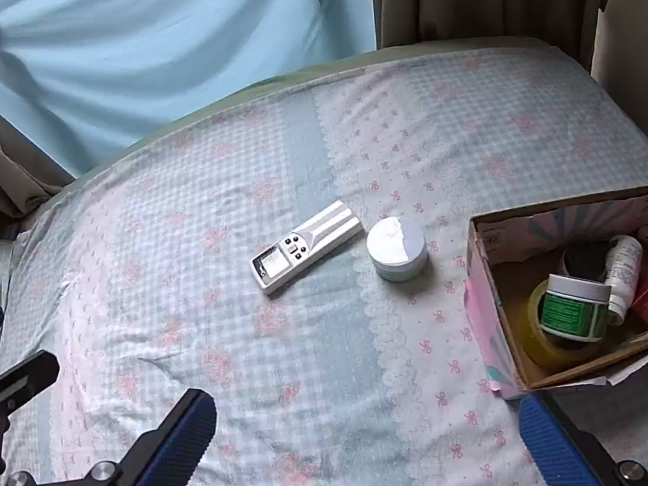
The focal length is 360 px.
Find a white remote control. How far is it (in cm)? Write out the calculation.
Pixel: (305, 245)
Edges: (256, 280), (353, 213)
Span in pixels = sqrt((353 - 256)^2 + (280 - 213)^2) = 118 px
Actual span: about 15.5 cm
Depth = focal length * actual span / span in pixels = 360 * 15.5 / 118 = 47.3 cm
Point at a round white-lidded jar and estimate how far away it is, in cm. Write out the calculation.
Pixel: (396, 248)
Edges: (388, 217), (407, 281)
Span in pixels = sqrt((407 - 388)^2 + (281 - 217)^2) = 67 px
Actual span: about 8.1 cm
Depth = focal length * actual span / span in pixels = 360 * 8.1 / 67 = 43.5 cm
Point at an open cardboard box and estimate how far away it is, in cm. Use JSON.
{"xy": [497, 325], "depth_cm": 30.3}
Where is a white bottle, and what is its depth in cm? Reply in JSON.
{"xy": [623, 267], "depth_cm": 33.6}
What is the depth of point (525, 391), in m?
0.276
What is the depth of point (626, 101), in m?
0.636
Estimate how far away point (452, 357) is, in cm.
38.5
